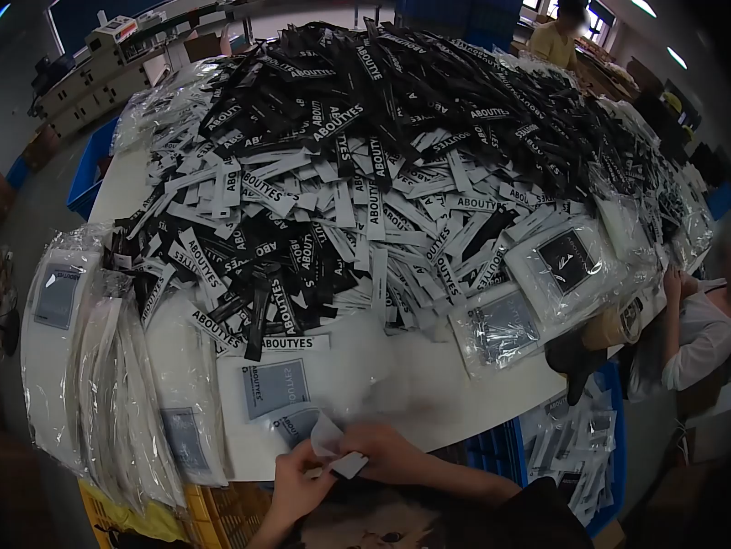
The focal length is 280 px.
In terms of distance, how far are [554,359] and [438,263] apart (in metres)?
0.29

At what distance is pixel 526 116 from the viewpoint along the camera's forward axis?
36.8cm

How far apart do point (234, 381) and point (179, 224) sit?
0.876ft

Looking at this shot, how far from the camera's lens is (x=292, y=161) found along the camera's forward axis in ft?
1.12

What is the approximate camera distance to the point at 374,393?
1.204 feet

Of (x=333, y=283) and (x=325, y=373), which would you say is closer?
(x=325, y=373)

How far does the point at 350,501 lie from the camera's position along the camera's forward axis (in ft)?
0.93

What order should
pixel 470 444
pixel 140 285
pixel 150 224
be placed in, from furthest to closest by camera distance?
pixel 470 444
pixel 150 224
pixel 140 285

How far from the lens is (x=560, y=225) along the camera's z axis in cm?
37.9

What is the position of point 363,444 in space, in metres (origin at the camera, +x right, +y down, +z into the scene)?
(0.001, 0.182, 0.262)

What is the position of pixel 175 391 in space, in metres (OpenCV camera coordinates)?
(-0.273, 0.172, 0.313)

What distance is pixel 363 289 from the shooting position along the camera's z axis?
449mm

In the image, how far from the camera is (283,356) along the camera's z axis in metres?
0.38

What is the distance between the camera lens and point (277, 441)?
1.077ft

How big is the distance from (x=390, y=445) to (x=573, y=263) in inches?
14.32

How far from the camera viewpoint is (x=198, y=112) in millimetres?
352

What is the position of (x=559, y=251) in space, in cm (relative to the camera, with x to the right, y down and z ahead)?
(29.9, -3.5, 35.4)

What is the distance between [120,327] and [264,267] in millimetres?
253

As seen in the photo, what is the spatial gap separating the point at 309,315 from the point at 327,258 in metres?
0.09

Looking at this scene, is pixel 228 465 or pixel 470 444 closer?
pixel 228 465

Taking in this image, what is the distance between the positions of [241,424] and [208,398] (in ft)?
0.20

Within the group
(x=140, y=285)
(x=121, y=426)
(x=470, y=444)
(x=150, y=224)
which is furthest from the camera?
(x=470, y=444)

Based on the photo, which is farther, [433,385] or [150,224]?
[150,224]
